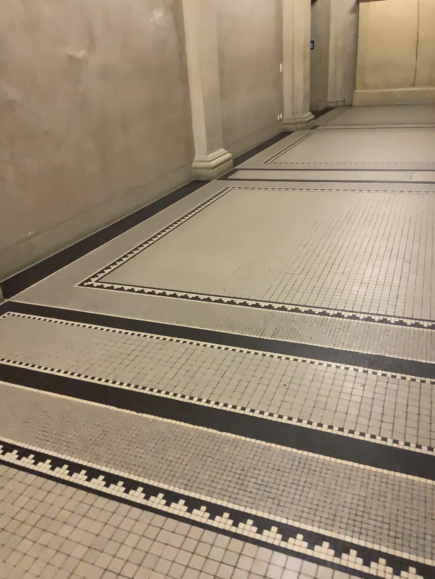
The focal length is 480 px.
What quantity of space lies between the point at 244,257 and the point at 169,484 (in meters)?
2.13

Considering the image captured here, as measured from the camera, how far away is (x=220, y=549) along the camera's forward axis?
1.42 meters

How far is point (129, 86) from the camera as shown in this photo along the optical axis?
4.66m

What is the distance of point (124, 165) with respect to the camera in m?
4.73

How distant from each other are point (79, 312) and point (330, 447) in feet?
5.80

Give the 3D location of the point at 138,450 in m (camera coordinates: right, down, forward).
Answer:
(-0.30, 0.63, 1.83)

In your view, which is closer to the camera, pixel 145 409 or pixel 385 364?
pixel 145 409

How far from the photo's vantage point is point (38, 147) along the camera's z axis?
11.8 ft

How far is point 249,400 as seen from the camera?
206 cm

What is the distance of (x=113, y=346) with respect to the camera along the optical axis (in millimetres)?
2553

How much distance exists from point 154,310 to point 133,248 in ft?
3.76

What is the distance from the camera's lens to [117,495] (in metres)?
1.64

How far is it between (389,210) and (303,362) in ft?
8.57

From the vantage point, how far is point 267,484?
164 cm

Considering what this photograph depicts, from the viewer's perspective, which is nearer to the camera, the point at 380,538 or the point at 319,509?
the point at 380,538

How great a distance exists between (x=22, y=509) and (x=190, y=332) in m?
1.23

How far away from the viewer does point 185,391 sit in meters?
2.15

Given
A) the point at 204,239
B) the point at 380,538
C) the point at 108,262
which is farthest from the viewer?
the point at 204,239

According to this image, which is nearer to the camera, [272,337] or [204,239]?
[272,337]

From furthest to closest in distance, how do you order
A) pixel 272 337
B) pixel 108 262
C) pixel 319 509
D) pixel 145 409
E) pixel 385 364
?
pixel 108 262 > pixel 272 337 > pixel 385 364 > pixel 145 409 > pixel 319 509

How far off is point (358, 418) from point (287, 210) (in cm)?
298

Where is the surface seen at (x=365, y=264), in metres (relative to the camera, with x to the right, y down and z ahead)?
(1.01, -0.13, 3.30)

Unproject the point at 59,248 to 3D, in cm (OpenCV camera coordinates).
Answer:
(-130, -28, 397)
